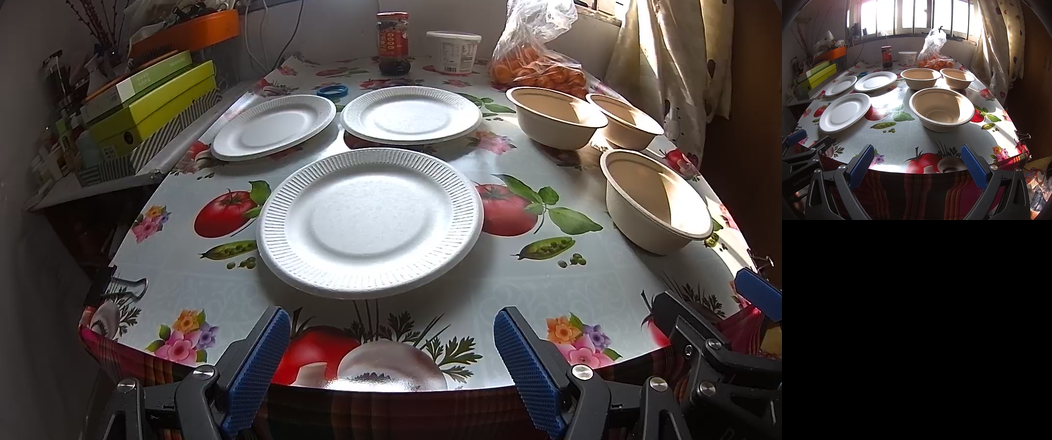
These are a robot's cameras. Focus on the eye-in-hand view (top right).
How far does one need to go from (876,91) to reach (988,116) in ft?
1.177

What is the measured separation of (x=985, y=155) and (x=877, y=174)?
0.623 ft

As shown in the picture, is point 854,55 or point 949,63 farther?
point 854,55

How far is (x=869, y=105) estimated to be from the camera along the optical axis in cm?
25.0

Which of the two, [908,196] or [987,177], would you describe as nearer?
[987,177]

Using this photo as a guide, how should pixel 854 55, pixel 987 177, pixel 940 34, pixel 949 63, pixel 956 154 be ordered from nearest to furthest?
pixel 987 177 → pixel 956 154 → pixel 940 34 → pixel 949 63 → pixel 854 55

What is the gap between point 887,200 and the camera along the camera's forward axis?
125 mm

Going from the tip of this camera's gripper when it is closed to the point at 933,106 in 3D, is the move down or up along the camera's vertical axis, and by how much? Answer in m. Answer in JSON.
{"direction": "up", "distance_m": 0.058}

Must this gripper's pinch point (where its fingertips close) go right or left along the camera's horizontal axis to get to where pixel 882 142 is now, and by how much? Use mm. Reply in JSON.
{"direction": "left", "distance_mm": 64}

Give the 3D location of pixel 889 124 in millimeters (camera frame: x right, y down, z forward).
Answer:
(-59, 19, 219)

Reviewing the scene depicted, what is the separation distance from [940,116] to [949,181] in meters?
0.148

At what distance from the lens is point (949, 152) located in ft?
0.547

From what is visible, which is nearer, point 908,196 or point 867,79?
point 908,196

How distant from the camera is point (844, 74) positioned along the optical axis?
50.1 cm

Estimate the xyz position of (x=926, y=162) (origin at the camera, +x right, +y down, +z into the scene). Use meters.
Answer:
(0.015, 0.075, 0.151)

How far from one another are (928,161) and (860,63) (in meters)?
0.842

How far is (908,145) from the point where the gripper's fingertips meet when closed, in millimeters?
55

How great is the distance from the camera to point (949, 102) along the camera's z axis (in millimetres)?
245

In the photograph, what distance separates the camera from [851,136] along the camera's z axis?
0.616 ft

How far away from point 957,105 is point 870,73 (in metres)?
0.507

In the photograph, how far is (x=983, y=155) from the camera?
0.509 ft

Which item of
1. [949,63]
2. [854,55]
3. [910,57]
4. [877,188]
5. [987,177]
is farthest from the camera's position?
[854,55]

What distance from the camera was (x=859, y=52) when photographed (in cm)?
63.9

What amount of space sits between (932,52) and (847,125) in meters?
0.534

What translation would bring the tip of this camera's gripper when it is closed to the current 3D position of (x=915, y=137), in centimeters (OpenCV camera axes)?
(-0.4, 0.5, 6.4)

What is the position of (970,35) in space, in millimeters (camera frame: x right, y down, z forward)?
(458, -675, 601)

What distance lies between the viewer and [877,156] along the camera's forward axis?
15.8cm
